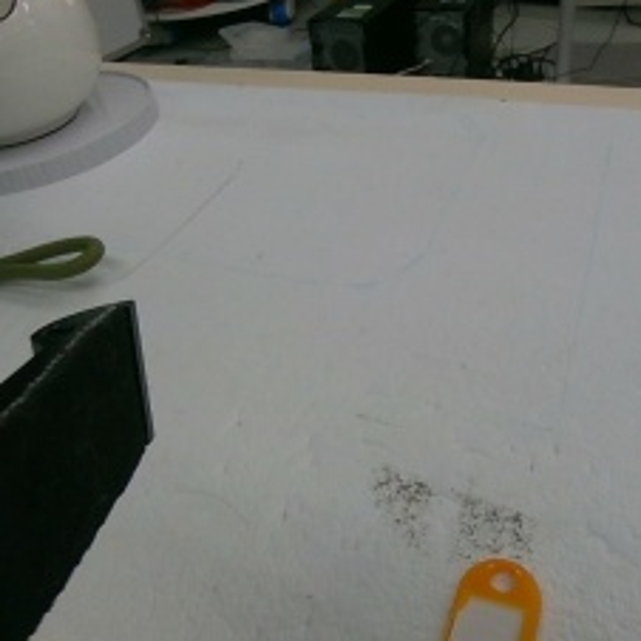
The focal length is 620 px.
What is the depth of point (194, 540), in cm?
18.4
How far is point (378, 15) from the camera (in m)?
1.576
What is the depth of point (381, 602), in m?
0.165
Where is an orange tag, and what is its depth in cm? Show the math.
Position in the image: (497, 597)
Edges: (455, 599), (540, 599)
Span in pixels = 540 − 455 = 85 px
True span ≈ 2.2 cm
Distance from the camera = focal length × true span / span in pixels = 620 × 2.2 / 85 = 16.0 cm
